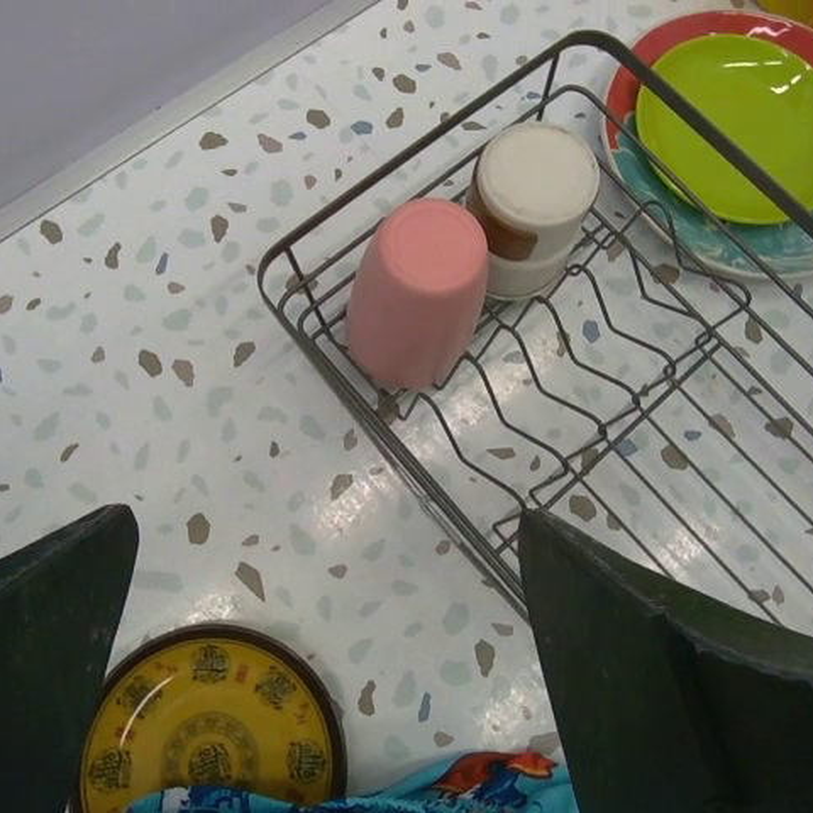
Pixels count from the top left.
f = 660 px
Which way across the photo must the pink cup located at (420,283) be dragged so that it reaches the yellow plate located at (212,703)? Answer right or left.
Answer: Left
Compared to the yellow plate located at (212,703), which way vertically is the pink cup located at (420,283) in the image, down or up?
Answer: Up
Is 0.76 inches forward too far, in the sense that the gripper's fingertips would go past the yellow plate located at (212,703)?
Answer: No
